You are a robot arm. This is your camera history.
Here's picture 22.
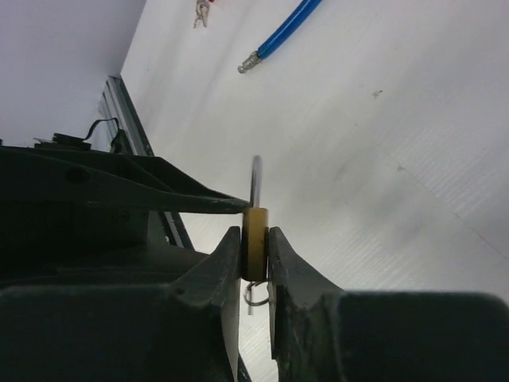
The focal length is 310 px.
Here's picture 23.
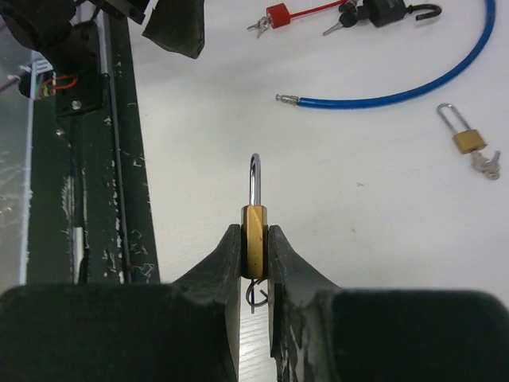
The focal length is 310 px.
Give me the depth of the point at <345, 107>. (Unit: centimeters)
43.4 cm
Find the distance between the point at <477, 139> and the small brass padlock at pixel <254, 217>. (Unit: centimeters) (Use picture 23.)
38.7 cm
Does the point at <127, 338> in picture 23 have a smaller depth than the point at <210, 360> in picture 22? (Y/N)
Y
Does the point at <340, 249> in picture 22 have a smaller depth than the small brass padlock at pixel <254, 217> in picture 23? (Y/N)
N
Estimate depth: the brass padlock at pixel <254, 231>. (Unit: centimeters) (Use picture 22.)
13.2 cm
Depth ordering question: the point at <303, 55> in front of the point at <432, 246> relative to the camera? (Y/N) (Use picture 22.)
N
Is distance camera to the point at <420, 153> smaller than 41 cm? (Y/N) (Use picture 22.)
Y
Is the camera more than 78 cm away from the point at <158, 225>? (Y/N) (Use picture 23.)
N
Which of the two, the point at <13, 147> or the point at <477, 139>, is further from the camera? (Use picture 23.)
The point at <13, 147>
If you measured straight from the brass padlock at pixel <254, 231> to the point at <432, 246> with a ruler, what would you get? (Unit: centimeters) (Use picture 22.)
13.0 cm
